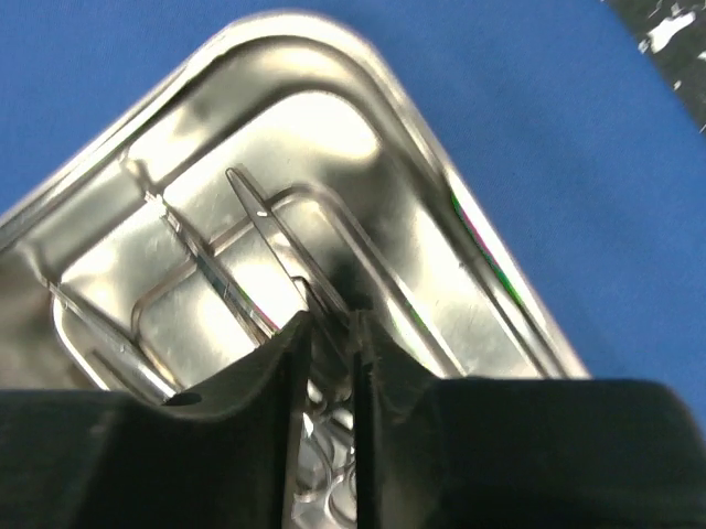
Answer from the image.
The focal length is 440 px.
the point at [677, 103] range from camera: 14 cm
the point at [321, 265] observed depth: 16 cm
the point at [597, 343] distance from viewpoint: 15 cm
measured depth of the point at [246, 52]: 11 cm
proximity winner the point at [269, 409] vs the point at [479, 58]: The point at [269, 409]
